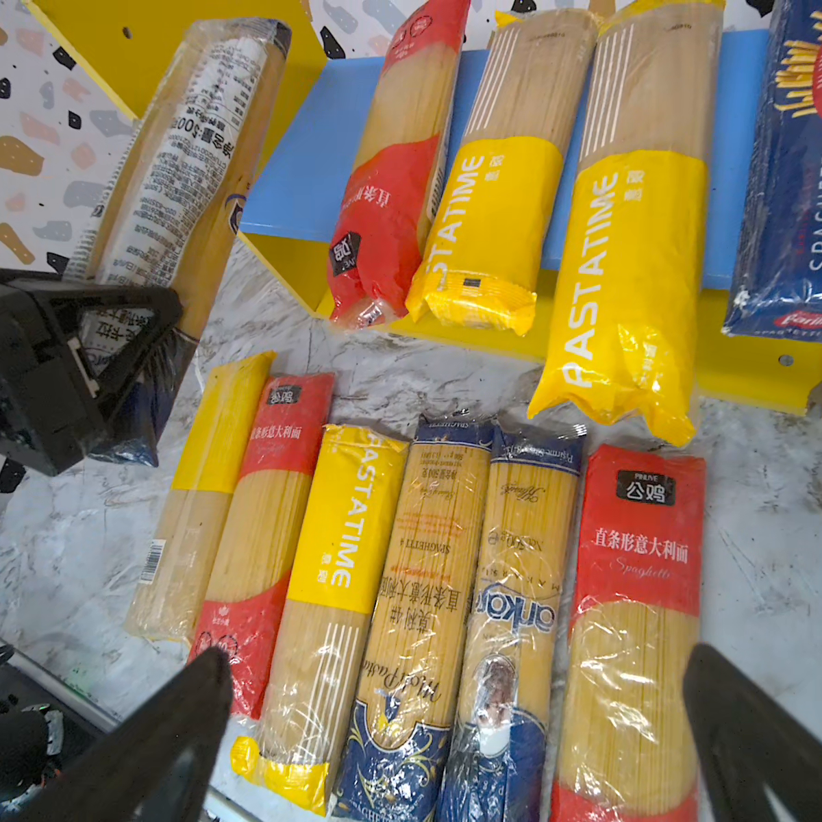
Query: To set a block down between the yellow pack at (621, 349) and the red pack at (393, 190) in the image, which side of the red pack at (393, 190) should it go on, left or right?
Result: right
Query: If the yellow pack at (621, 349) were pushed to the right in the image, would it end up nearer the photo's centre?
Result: no
